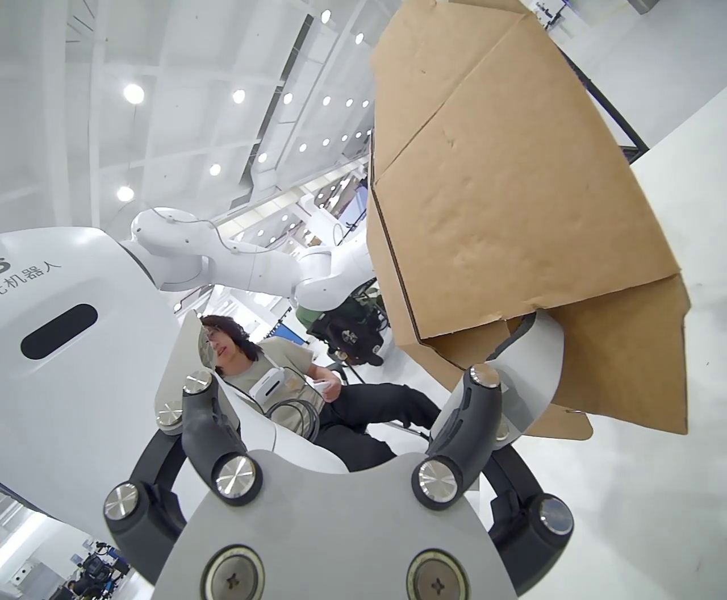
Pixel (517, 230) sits 93mm from the camera.
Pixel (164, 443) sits 77mm from the camera.
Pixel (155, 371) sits 303mm from the camera.
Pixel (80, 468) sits 236mm from the camera.
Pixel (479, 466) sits 65mm from the camera.
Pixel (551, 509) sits 60mm from the camera.
